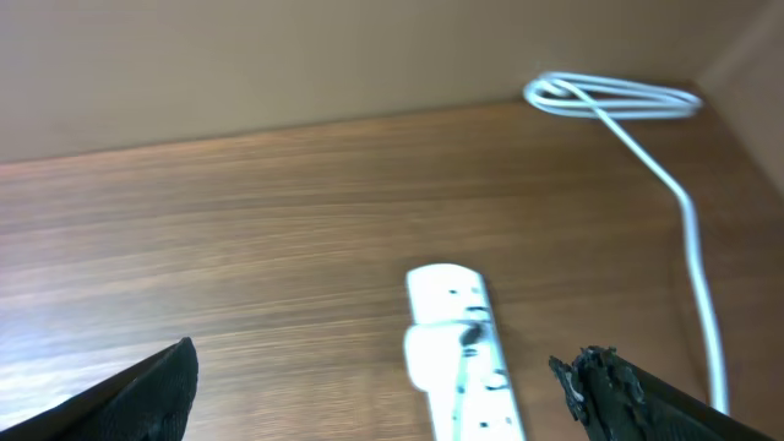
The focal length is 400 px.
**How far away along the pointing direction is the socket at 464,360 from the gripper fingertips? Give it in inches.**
It's 6.1 inches.

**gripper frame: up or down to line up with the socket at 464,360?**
Shift down.

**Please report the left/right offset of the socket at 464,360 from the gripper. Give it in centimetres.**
Roughly 5.6 centimetres right for the socket at 464,360.

